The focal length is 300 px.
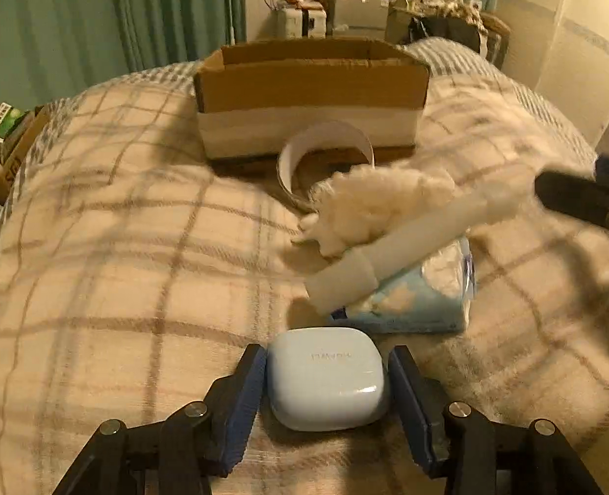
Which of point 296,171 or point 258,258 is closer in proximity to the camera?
point 258,258

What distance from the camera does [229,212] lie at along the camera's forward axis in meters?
0.196

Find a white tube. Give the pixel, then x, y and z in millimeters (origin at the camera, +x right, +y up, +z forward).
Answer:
(401, 245), at (45, 2, 137)

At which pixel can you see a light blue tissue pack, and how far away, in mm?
[416, 303], 124 mm

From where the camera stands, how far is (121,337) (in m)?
0.106

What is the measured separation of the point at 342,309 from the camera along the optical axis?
0.138 m

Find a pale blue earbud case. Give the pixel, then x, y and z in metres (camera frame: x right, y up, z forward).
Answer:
[327, 377], at (0.008, -0.045, 0.098)

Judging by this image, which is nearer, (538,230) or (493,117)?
(538,230)

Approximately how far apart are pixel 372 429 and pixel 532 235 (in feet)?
0.460

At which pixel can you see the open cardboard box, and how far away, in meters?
(311,97), 0.242 meters

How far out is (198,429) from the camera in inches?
2.60

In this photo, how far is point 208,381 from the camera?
0.343 feet

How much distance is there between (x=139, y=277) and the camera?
0.132 meters

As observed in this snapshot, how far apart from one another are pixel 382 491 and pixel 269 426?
4.9cm

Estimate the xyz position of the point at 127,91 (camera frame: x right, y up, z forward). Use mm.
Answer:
(-239, 214, 315)

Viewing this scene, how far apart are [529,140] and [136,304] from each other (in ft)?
1.160

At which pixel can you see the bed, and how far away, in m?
(92, 283), 0.124 m

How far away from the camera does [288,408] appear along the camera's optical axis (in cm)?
9.2

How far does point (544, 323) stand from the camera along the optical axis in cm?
10.4

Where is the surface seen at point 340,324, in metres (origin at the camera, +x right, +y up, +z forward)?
(0.017, -0.037, 0.140)

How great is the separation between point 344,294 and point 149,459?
10.4 cm

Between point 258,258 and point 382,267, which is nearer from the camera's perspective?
point 382,267

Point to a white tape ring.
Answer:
(323,161)
